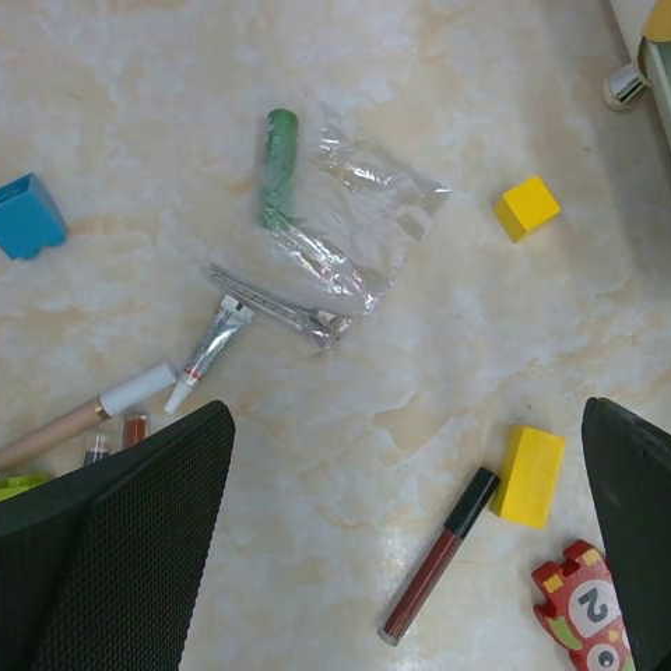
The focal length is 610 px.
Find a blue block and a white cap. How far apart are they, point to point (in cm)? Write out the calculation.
Blue block: pixel (20, 217), depth ≈ 31.6 cm
White cap: pixel (155, 378), depth ≈ 32.3 cm
Gap in the image plane ≈ 11.0 cm
Depth gap = 32.3 - 31.6 = 0.7 cm
Straight-line distance = √(gap in the image plane² + depth gap²) = √(11.0² + 0.7²) = 11.0 cm
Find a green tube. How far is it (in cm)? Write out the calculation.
Position in the image: (284, 119)
Opposite edges: (272, 231), (285, 110)
Size in the image = √((285 - 272)² + (231 - 110)²) = 122 px
Real size ≈ 7.0 cm
Depth = focal length × real size / size in the image = 610 × 7.0 / 122 = 35.0 cm
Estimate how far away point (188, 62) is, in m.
0.364
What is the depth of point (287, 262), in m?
0.348
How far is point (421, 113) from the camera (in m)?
0.370
